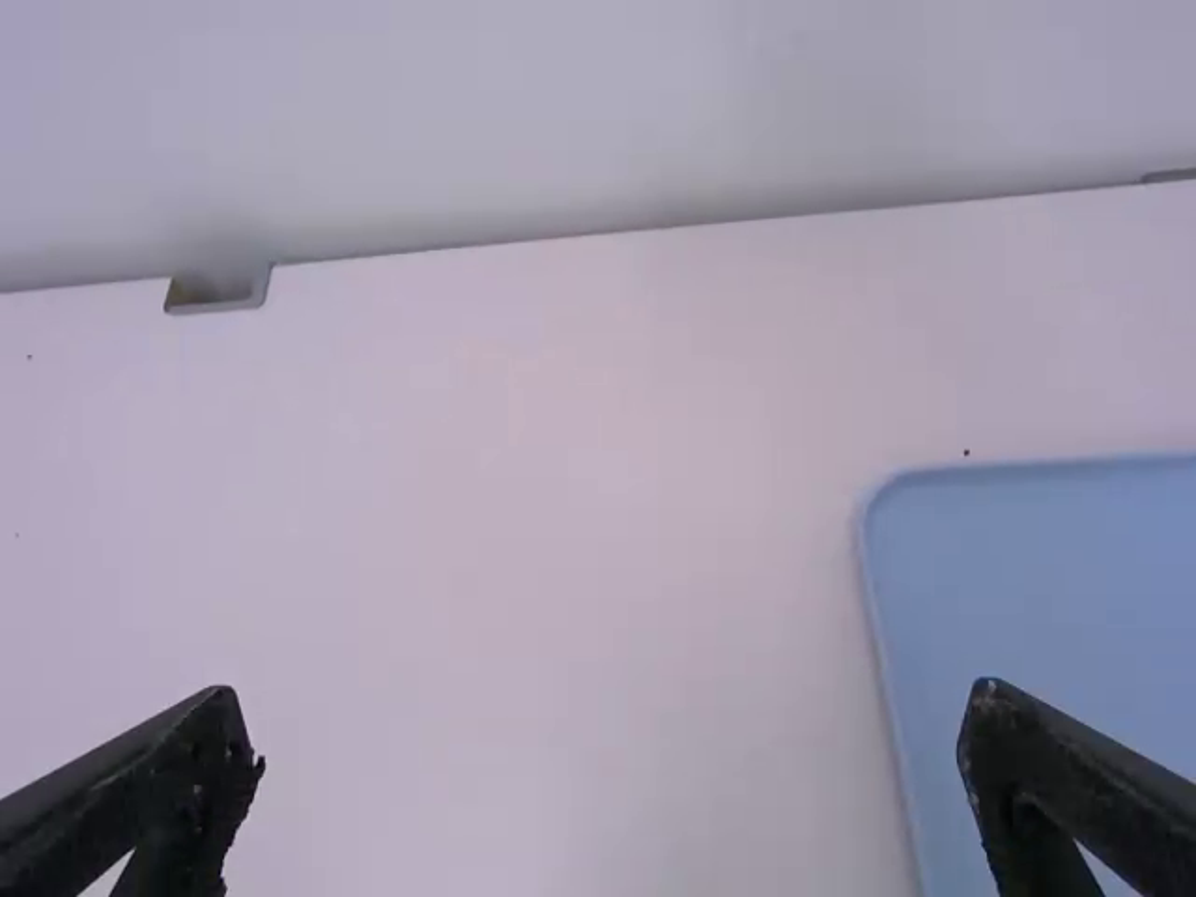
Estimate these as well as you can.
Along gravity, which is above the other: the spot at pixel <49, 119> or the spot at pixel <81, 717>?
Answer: the spot at pixel <49, 119>
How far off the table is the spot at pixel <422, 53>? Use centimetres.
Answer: around 10.8 cm
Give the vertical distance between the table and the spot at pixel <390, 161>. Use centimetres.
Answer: around 4.9 cm
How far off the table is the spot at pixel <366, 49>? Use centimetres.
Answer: around 11.4 cm
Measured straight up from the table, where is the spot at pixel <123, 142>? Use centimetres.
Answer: around 7.9 cm
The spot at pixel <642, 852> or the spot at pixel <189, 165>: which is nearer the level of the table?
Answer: the spot at pixel <642, 852>
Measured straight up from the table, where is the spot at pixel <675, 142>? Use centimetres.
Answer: around 4.1 cm
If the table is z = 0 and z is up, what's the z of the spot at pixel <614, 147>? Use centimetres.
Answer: around 4.2 cm
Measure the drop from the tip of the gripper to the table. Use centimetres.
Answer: around 23.0 cm
